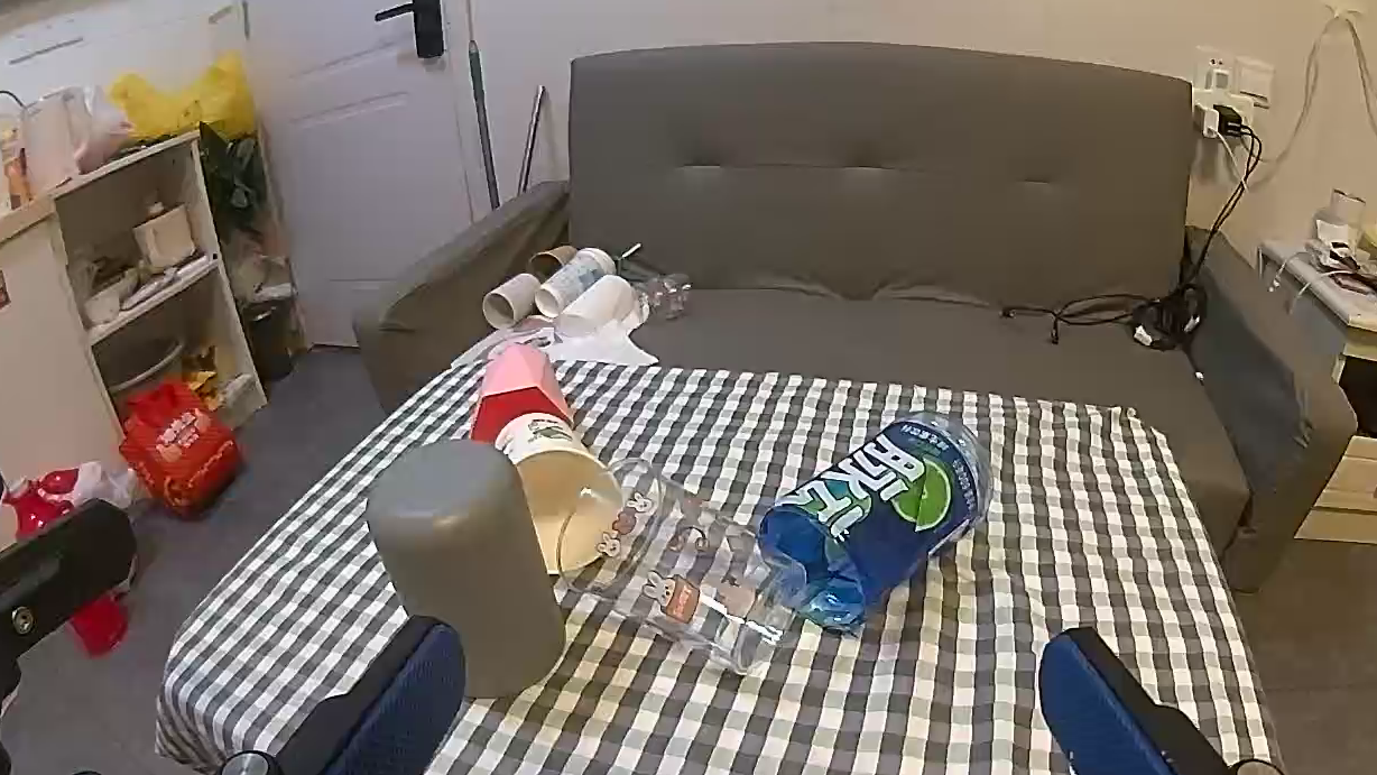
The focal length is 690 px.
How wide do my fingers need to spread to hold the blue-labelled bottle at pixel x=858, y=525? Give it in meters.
0.061 m
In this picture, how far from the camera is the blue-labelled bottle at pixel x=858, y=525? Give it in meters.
0.283 m
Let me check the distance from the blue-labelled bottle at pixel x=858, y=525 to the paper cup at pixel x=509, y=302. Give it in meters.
0.977 m
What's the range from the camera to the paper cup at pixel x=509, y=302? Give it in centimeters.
110.9 cm
